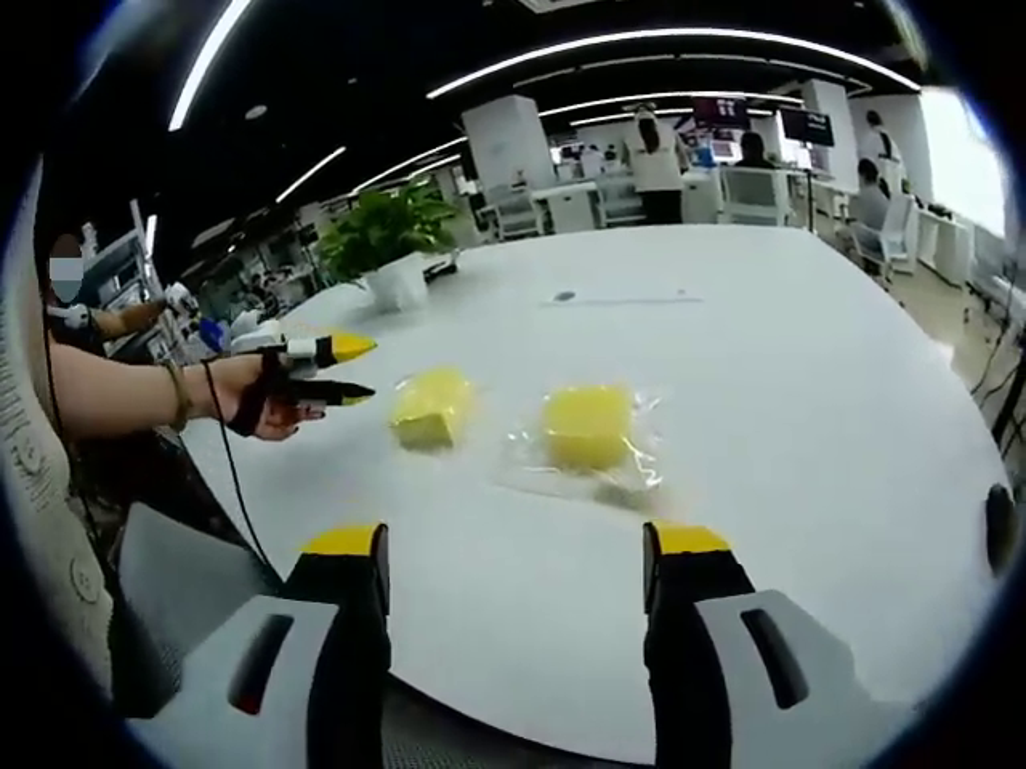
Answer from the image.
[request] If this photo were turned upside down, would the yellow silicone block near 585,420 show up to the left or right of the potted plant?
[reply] left
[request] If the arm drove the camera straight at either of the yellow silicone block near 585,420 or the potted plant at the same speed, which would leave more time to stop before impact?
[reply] the potted plant
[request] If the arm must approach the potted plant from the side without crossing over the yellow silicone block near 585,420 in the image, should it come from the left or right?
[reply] left
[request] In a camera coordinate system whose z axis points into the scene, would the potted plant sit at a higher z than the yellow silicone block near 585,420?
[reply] yes
